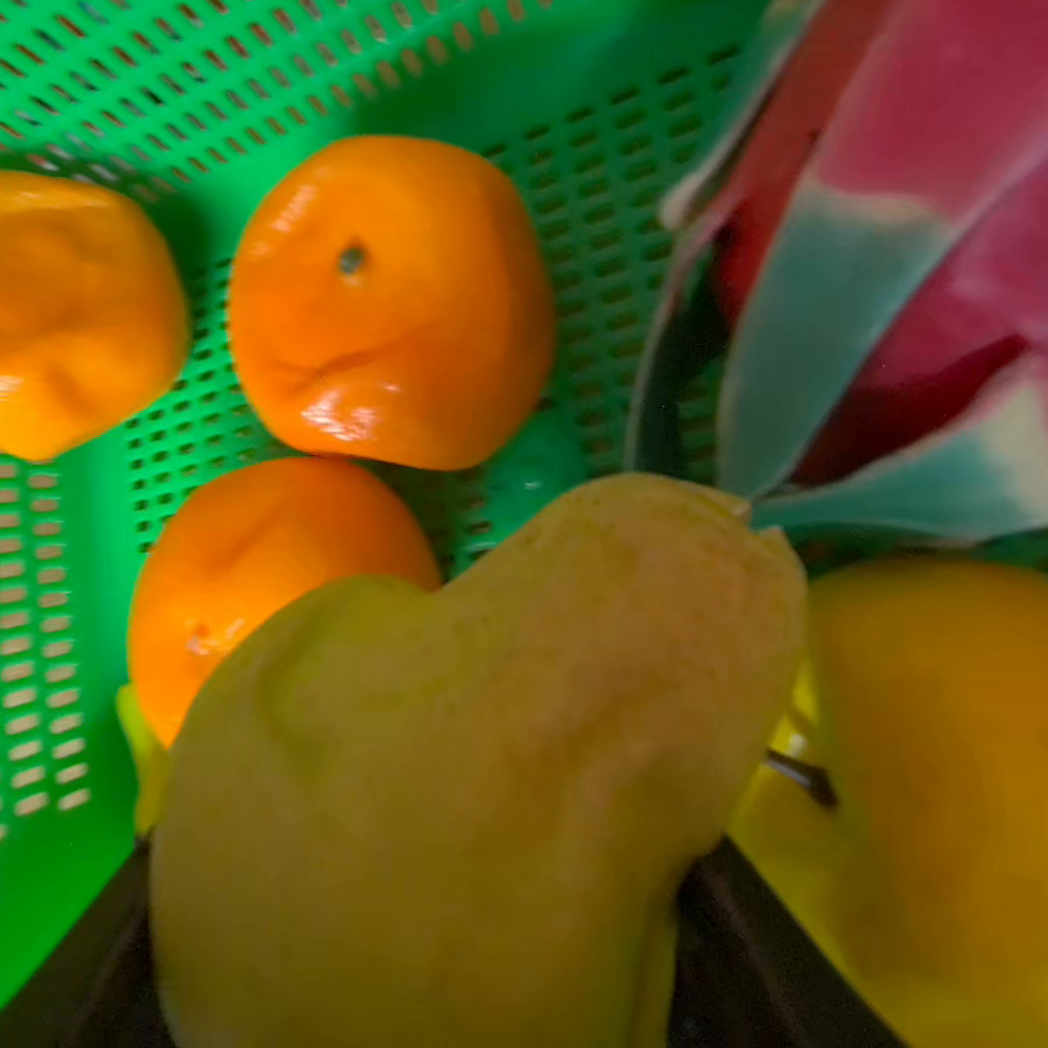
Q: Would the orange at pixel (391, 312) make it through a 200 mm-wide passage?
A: Yep
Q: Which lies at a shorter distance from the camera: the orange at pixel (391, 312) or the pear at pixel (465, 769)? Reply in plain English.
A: In this photo, of the orange at pixel (391, 312) and the pear at pixel (465, 769), the one closer to the camera is the pear.
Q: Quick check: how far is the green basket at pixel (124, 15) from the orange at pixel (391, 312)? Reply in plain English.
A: The green basket at pixel (124, 15) and the orange at pixel (391, 312) are 95 mm apart.
